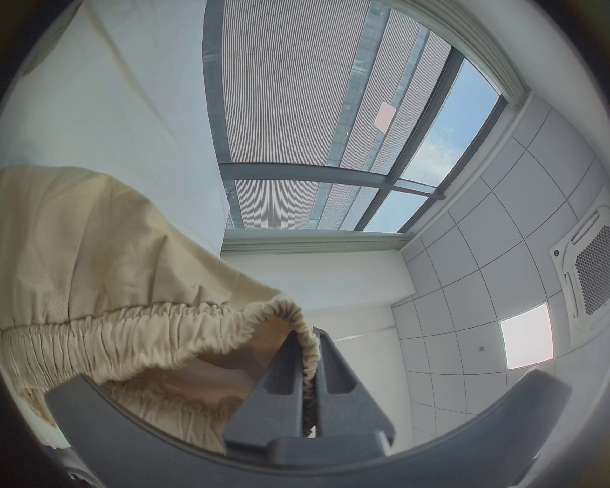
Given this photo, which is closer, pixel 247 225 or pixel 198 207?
pixel 198 207

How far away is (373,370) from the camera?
2157mm

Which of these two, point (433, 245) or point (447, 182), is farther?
point (433, 245)

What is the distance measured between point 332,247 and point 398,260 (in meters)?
1.209

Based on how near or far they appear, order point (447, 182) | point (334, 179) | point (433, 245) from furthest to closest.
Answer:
point (433, 245) > point (447, 182) > point (334, 179)

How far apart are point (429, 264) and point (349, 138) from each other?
1.992m

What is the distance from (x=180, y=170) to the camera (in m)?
0.575

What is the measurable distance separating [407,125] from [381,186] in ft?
1.981

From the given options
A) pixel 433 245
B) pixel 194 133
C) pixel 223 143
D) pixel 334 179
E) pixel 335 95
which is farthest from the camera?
pixel 433 245

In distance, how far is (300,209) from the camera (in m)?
1.725

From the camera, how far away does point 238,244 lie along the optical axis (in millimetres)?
1797

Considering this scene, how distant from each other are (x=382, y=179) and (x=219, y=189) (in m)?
1.489

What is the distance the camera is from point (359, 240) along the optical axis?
2.109 metres

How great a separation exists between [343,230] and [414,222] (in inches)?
46.86

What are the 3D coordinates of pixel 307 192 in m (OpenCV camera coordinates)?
(0.023, -0.494, 1.525)

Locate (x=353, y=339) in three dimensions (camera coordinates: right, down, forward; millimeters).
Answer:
(779, 1530, 2365)

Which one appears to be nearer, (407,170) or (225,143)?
(225,143)

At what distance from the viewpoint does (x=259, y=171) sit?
1244 millimetres

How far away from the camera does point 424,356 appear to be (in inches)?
73.56

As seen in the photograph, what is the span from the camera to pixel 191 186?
693 mm

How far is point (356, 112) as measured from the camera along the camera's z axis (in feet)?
3.211

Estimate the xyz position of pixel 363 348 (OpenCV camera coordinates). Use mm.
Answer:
(959, 1688, 2321)

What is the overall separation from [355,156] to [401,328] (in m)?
2.796
